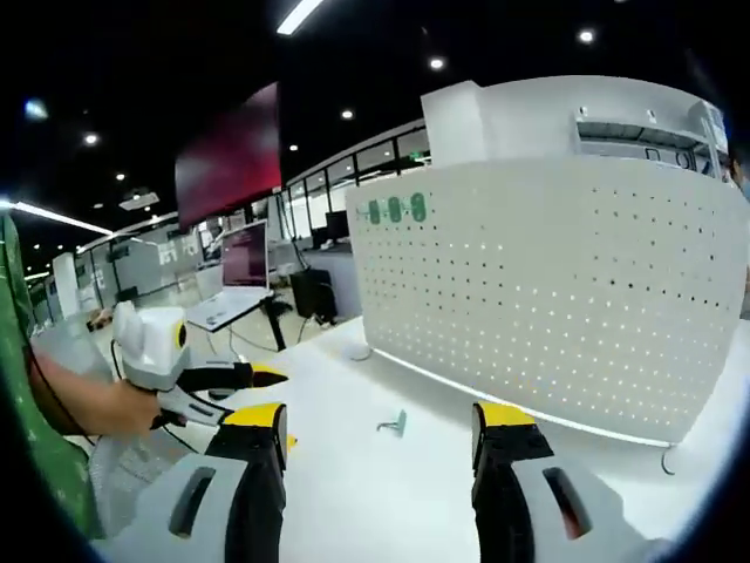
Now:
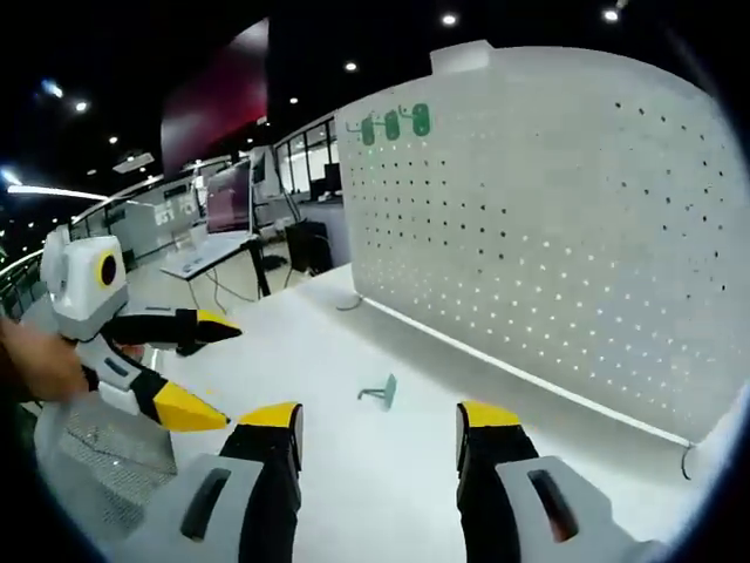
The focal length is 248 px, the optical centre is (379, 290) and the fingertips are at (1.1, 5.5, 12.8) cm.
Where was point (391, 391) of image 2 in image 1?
[402, 423]
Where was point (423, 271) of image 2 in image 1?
[426, 327]
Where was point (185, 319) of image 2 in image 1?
[242, 371]
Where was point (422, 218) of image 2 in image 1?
[424, 285]
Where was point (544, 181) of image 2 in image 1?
[530, 252]
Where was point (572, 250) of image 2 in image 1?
[556, 311]
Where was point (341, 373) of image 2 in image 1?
[358, 411]
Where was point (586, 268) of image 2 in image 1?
[570, 323]
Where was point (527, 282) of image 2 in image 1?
[520, 336]
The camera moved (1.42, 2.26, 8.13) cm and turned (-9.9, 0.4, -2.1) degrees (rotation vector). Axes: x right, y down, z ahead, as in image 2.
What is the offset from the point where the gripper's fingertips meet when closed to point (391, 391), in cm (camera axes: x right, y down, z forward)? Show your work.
In image 1: (402, 423)
Lens distortion: too large to triangulate
Estimated depth ≈ 27.6 cm
Right of the camera ≈ 1.4 cm
Down from the camera ≈ 11.9 cm
Offset = (right, down, depth) − fingertips = (1.4, 11.9, 27.6) − (1.1, 5.5, 12.8) = (0.3, 6.4, 14.8) cm
Between the fingers? no
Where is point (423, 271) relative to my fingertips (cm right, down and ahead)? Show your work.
In image 1: (426, 327)
Lens distortion: too large to triangulate
Estimated depth ≈ 35.3 cm
Right of the camera = (x − centre x) × depth ÷ focal length = (423 − 379) × 35.3 ÷ 248 = 6.3 cm
Down from the camera = (y − centre y) × depth ÷ focal length = (271 − 290) × 35.3 ÷ 248 = -2.7 cm
Offset = (right, down, depth) − fingertips = (6.3, -2.7, 35.3) − (1.1, 5.5, 12.8) = (5.2, -8.2, 22.5) cm
Between the fingers? no
